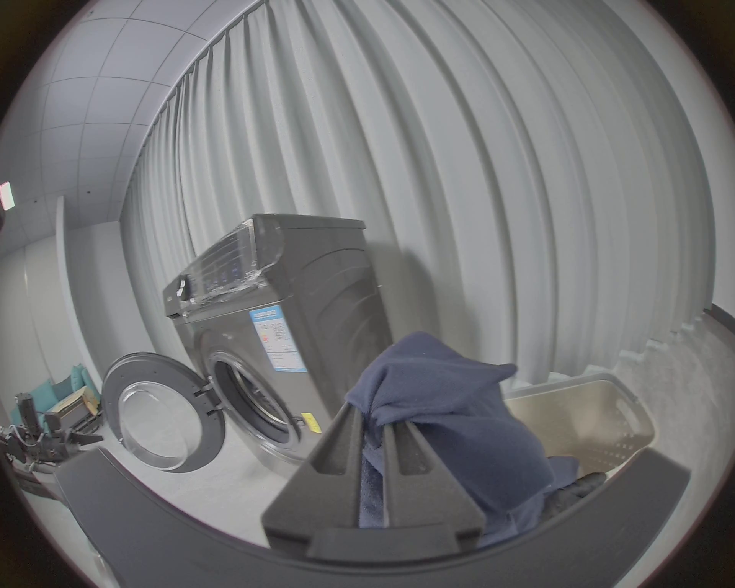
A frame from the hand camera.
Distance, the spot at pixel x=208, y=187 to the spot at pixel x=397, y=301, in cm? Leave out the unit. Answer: 128.0
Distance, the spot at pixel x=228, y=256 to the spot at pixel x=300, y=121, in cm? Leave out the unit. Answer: 81.3
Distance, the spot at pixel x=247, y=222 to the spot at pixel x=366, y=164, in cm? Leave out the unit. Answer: 61.6
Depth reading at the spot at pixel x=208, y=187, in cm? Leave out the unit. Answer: 90.9
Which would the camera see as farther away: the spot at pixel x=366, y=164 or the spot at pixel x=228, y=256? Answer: spot at pixel x=366, y=164
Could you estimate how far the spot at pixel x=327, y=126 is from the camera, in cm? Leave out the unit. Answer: 62.0
